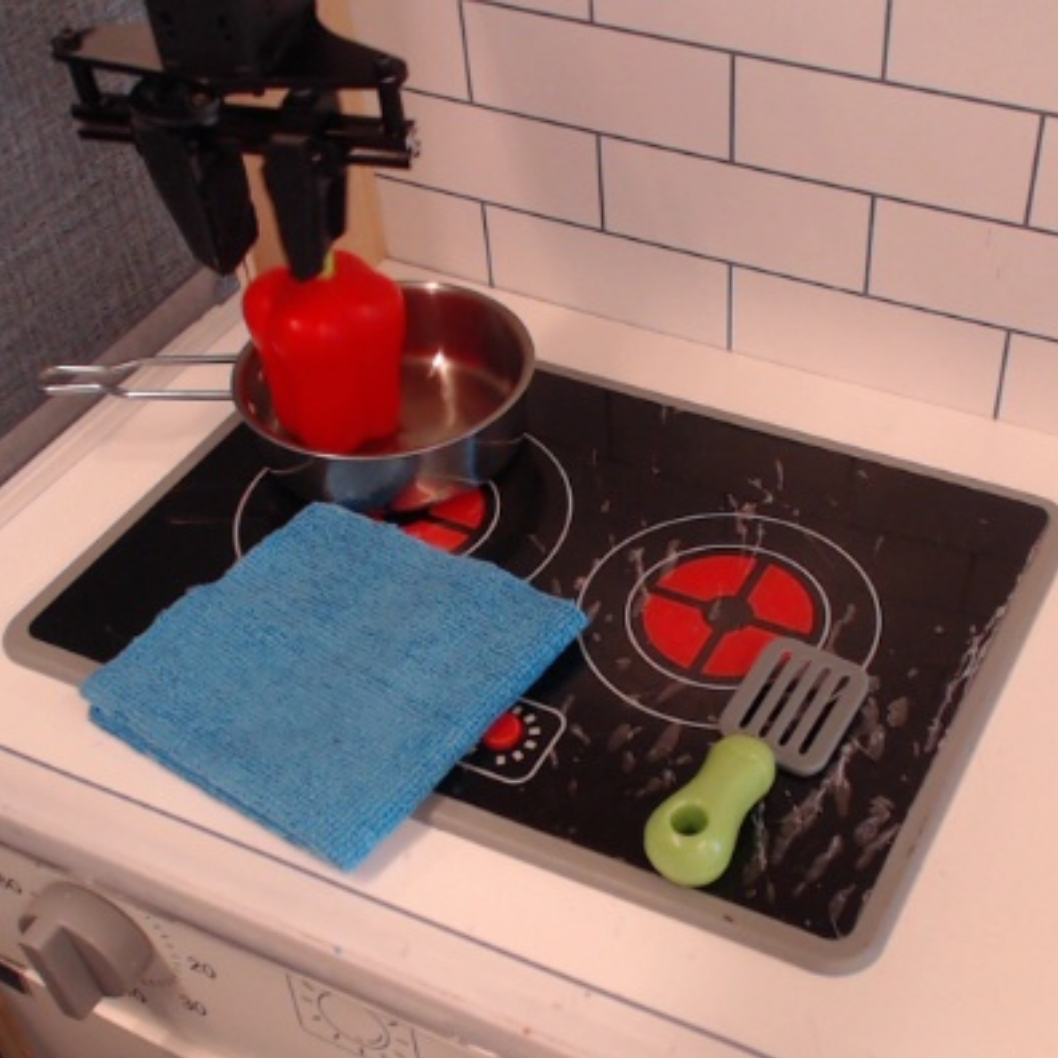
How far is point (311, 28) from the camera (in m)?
0.452
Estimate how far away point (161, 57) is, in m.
0.438
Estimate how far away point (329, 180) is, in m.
0.457
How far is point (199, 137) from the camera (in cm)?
46.1
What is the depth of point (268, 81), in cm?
43.5
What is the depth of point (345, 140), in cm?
45.0
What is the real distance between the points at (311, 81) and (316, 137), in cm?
1.6
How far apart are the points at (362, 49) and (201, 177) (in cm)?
6.3
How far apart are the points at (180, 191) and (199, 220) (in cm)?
1.0
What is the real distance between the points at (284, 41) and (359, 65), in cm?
2.6
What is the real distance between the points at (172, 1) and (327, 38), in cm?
4.3
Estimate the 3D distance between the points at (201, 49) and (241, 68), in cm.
1.1
